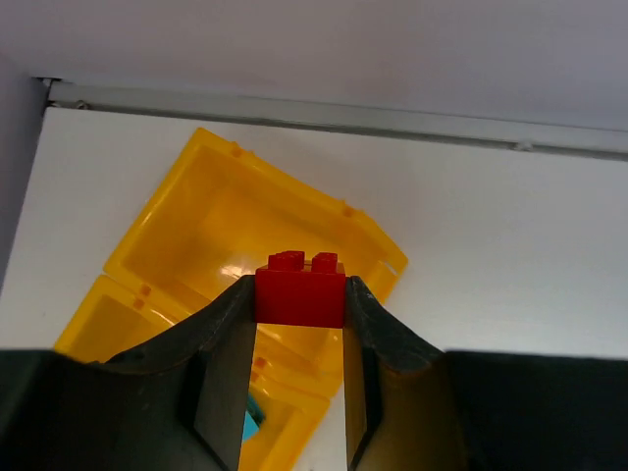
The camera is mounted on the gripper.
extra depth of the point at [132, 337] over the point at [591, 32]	0.085 m
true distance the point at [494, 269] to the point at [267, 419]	0.223 m
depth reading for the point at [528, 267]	0.322 m
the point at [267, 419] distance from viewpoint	0.299 m
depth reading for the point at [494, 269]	0.322 m
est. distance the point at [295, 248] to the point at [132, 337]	0.155 m
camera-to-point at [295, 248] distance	0.330 m
